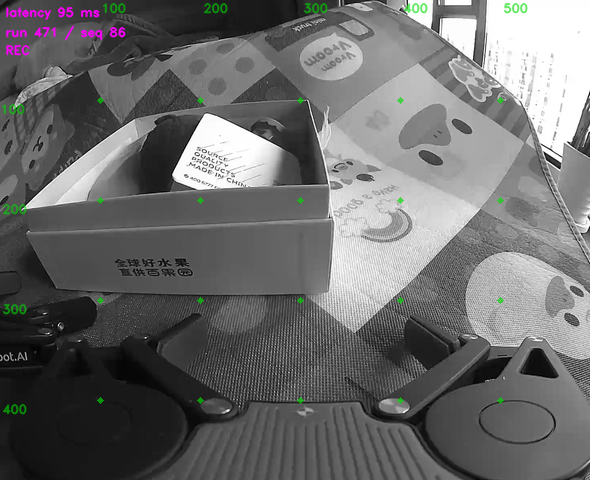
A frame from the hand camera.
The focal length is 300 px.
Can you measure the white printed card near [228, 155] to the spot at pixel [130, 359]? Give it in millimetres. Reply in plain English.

They're about 132mm apart.

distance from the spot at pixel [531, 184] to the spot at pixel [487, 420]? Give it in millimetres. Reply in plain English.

It's about 348mm.

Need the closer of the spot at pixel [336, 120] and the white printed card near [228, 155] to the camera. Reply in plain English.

The white printed card near [228, 155] sits closer.

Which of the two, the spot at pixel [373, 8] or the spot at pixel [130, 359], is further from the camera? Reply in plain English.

The spot at pixel [373, 8] is farther.

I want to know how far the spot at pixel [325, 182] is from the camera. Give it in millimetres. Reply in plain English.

Roughly 145mm from the viewpoint.

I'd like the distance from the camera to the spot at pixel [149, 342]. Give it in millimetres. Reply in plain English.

It's roughly 87mm from the lens.

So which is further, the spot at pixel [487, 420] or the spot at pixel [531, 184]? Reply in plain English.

The more distant is the spot at pixel [531, 184].

